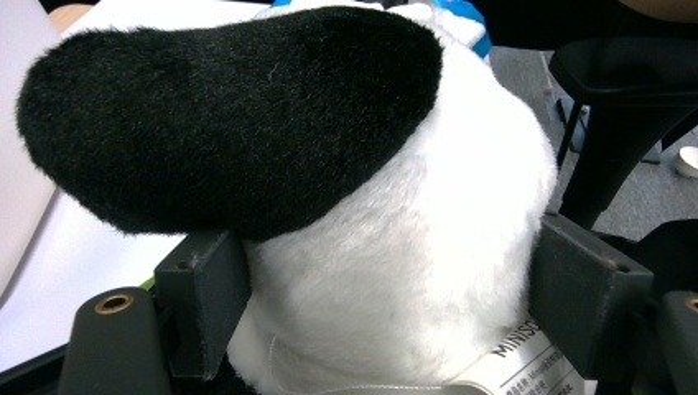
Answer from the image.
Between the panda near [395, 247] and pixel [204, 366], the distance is 4.4 cm.
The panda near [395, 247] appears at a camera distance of 7.3 cm.
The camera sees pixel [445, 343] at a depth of 8.0 cm.
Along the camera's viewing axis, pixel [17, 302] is 23.4 cm out.
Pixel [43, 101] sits 6.2 cm from the camera.
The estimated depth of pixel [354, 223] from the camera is 7.5 cm.
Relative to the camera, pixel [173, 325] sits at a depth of 6.5 cm.
